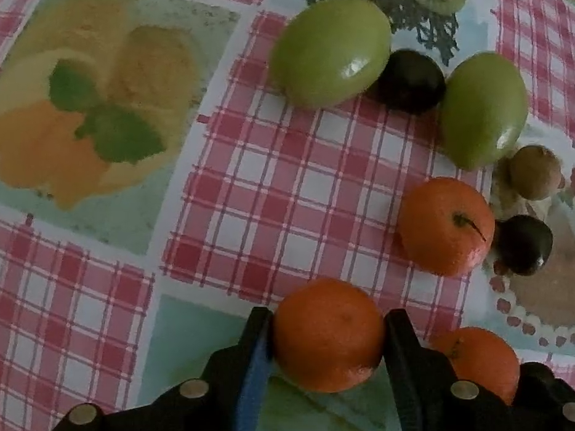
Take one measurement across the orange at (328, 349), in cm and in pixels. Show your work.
Actual size ~ 3.7 cm
Opposite edges: (328, 277), (328, 393)
Size in pixels = 393 - 277 = 116 px
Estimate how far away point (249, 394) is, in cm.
8.3
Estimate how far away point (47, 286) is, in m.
0.117
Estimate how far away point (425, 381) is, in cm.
8.5
